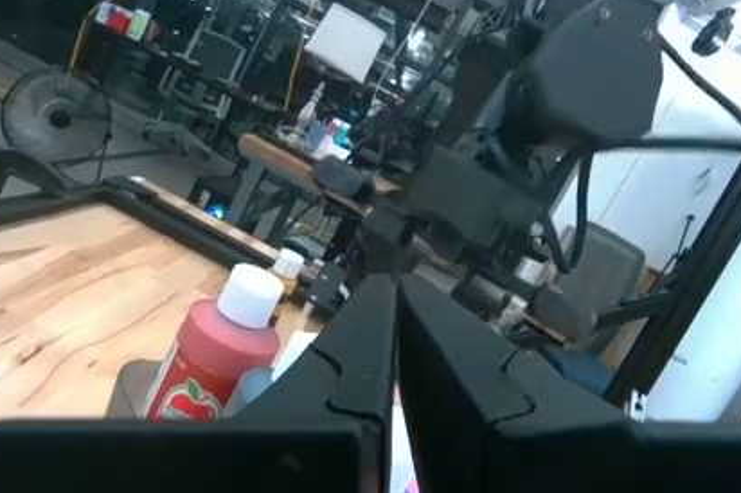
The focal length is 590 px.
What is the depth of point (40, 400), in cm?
38.1
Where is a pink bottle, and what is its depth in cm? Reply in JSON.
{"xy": [225, 346], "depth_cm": 26.3}
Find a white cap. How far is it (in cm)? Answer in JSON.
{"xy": [252, 290], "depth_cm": 27.6}
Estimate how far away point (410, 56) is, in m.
3.816
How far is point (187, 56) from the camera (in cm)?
366.3
